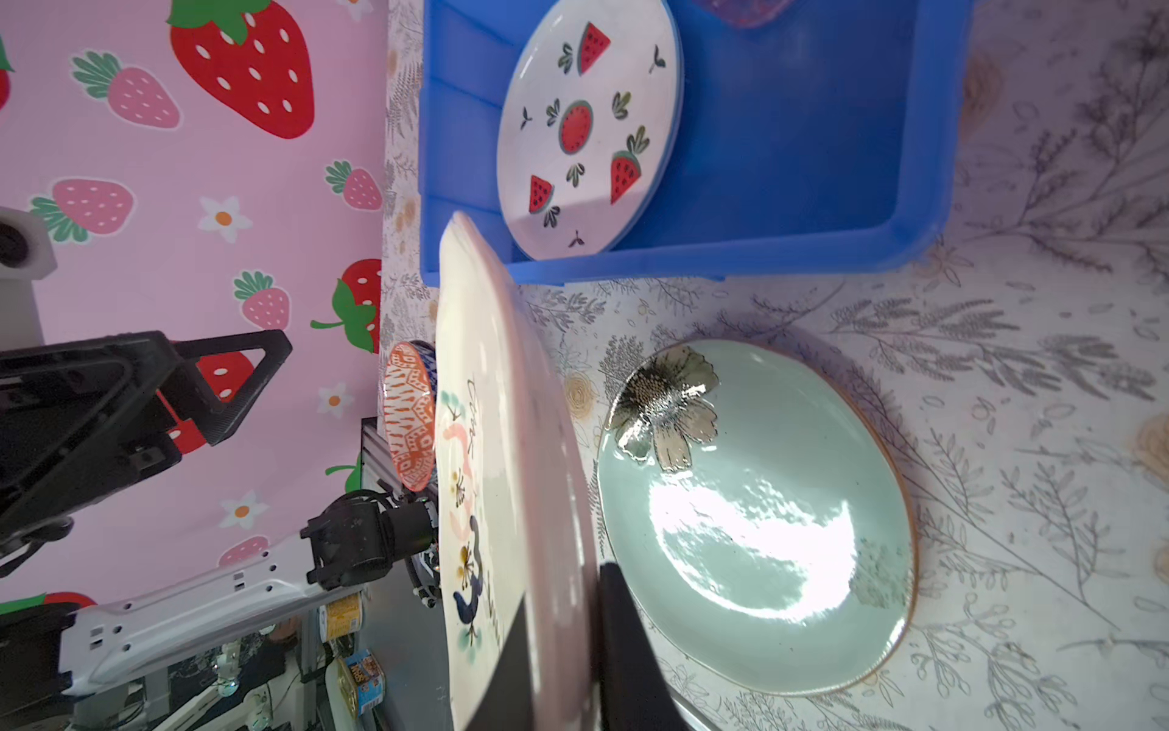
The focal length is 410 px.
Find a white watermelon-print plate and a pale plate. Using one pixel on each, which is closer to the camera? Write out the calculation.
White watermelon-print plate: pixel (594, 92), depth ~ 32.7 cm
Pale plate: pixel (765, 549), depth ~ 25.5 cm
Comparison: 25.5 < 32.7
Closer to the camera: pale plate
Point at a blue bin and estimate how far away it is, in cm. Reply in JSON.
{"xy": [810, 176], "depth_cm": 22.9}
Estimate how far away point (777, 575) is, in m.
0.250
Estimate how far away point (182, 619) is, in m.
0.395
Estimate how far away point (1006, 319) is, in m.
0.181
